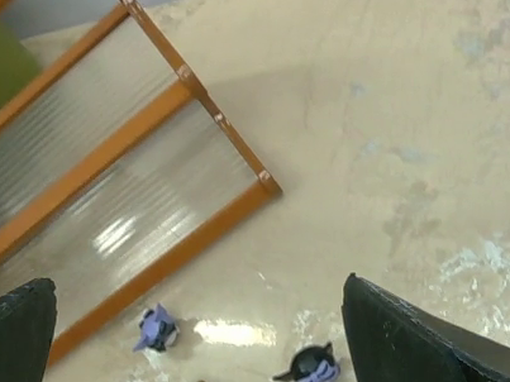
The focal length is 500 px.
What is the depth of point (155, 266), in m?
0.512
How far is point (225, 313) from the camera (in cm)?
48.9
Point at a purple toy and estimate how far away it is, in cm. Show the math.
Pixel: (158, 326)
Edge pixels: (154, 349), (163, 308)
Apparent size = sqrt((163 - 154)^2 + (349 - 308)^2) = 42 px
Real size ≈ 3.9 cm
Depth = focal length * real size / apparent size = 500 * 3.9 / 42 = 46.4 cm
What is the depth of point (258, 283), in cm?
48.4
